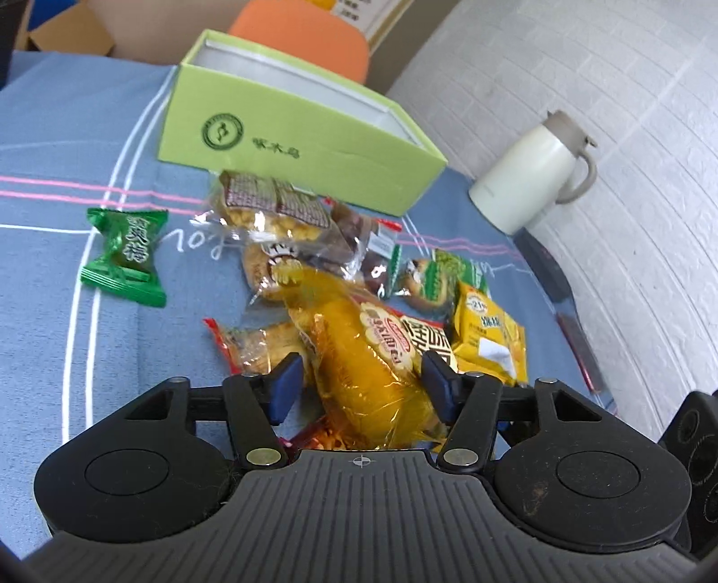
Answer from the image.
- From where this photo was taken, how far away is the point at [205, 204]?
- 240 mm
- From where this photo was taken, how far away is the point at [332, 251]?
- 246 mm
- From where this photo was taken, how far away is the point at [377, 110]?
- 433 mm
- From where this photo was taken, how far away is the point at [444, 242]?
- 433 mm
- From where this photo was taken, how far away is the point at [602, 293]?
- 527 mm
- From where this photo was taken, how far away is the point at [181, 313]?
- 178 mm
